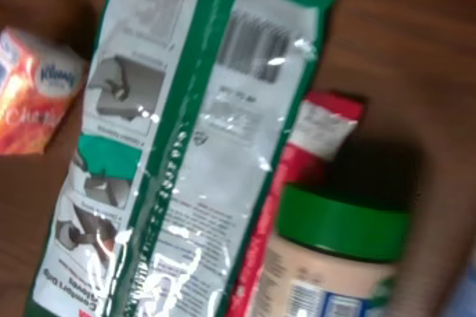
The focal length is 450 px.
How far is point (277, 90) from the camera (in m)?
0.25
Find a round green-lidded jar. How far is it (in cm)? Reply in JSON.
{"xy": [335, 248], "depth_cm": 20.2}
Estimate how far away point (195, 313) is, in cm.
28.4
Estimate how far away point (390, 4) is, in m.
0.24
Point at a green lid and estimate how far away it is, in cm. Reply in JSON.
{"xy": [356, 231], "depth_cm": 20.2}
